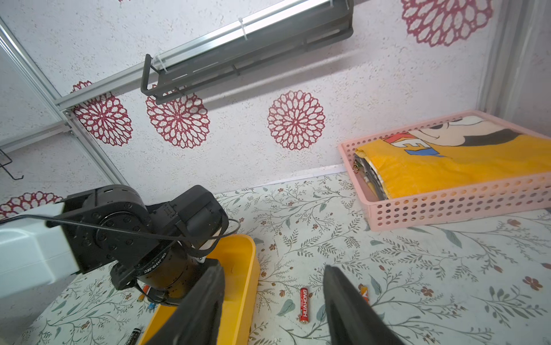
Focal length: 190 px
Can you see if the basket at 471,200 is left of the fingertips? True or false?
False.
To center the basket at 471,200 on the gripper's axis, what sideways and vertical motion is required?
Right by 0.342 m, then down by 0.106 m.
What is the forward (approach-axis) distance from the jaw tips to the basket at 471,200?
About 0.215 m.
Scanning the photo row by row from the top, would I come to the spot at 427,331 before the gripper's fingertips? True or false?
False.
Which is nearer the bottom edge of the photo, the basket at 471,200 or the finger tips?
The finger tips.
